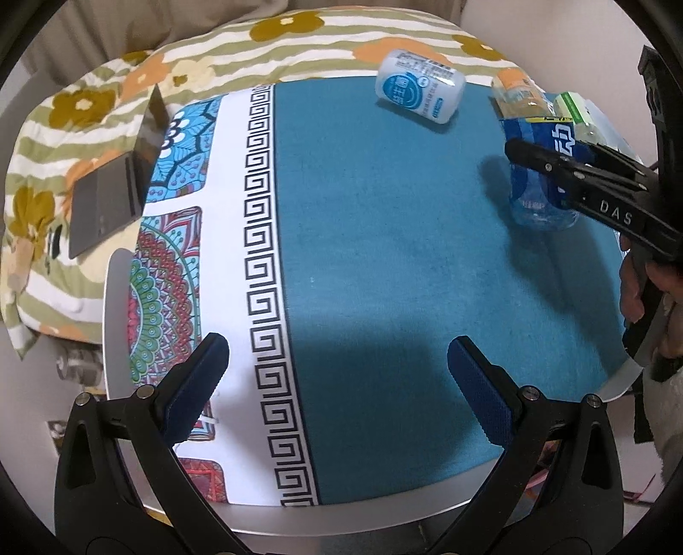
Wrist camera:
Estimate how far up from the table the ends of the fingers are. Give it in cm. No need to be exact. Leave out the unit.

3

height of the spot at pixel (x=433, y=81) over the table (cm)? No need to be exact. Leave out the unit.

5

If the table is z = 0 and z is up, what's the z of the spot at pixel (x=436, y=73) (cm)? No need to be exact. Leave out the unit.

6

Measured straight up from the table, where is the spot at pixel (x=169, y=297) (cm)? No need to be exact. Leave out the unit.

0

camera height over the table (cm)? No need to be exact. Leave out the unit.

17

